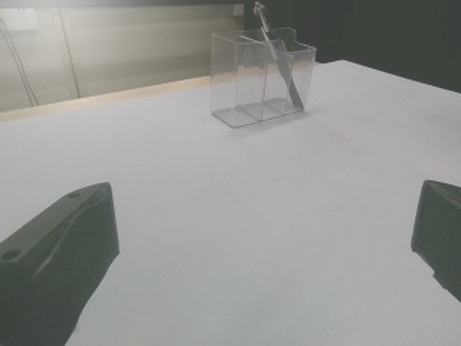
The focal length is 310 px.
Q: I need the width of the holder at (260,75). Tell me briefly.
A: Something like 0.133 m.
